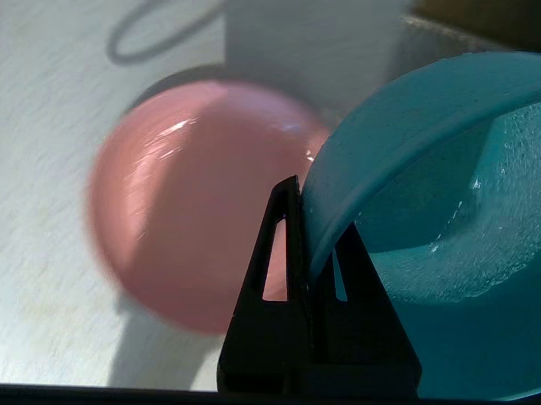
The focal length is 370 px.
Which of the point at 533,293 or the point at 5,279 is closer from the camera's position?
the point at 533,293

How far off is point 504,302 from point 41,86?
0.313m

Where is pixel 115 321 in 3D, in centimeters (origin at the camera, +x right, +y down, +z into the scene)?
(-13.2, 10.2, 30.7)

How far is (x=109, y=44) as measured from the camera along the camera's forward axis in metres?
0.253

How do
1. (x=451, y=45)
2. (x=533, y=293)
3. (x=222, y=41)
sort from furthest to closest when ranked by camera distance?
(x=451, y=45)
(x=222, y=41)
(x=533, y=293)

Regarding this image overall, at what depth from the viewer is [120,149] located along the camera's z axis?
0.262 m

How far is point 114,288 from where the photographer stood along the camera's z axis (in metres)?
0.299

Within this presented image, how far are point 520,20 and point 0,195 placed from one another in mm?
556

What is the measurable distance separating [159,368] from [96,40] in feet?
0.892

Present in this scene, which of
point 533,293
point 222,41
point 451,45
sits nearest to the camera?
point 533,293

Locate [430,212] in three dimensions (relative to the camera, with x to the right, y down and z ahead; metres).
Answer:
(0.076, 0.005, 0.174)

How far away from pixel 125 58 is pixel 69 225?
13.5 centimetres

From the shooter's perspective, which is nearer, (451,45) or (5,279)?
(5,279)

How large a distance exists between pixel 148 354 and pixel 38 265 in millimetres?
118

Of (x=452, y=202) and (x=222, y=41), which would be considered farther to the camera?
(x=222, y=41)

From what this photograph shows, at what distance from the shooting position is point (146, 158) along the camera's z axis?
0.270 meters

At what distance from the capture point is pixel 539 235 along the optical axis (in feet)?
0.547

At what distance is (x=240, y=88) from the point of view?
0.260m

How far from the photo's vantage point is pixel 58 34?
248mm

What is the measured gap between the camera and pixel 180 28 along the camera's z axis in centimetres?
25.6

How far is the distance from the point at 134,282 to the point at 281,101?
0.563ft

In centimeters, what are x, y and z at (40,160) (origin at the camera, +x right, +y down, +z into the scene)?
(-17.2, -3.1, 26.9)

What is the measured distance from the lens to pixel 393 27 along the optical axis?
0.270 meters
